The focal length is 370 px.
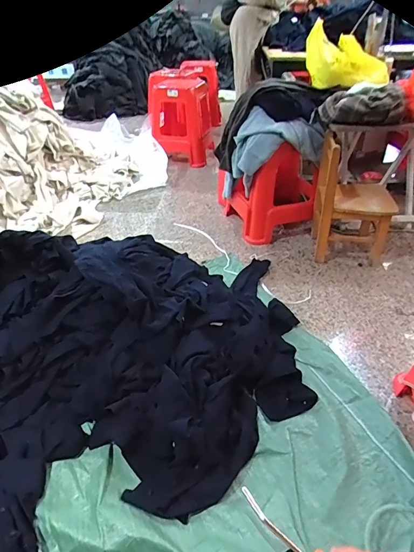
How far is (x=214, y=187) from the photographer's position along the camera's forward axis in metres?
2.242

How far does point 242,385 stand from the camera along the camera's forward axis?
1.048 meters

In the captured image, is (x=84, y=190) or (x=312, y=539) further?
(x=84, y=190)

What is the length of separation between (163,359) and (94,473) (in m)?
0.315

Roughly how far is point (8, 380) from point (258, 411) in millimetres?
691

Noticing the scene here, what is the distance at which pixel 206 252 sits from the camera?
170.6 cm

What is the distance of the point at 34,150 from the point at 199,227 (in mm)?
935

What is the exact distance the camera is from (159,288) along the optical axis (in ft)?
3.658

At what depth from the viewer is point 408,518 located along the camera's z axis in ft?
2.662

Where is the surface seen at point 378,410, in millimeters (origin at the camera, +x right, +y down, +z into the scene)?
(470, 368, 1014)

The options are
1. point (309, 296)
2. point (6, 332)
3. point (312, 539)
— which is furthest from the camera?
point (309, 296)

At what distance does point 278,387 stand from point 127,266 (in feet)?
1.844

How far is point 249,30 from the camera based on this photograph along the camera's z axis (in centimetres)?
210.7

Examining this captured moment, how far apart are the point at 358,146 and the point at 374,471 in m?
1.919

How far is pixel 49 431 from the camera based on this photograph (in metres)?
0.964

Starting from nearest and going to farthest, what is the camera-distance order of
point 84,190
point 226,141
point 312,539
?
point 312,539 < point 226,141 < point 84,190

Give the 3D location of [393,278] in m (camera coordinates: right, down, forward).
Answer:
(0.762, 0.010, 1.514)

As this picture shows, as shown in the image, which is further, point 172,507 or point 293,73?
point 293,73

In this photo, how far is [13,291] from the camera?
105.6 cm

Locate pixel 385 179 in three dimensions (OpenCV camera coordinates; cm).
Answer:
(95.9, -51.9, 198.7)

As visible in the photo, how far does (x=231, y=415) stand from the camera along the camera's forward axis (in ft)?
3.126

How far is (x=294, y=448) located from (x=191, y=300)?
471 millimetres
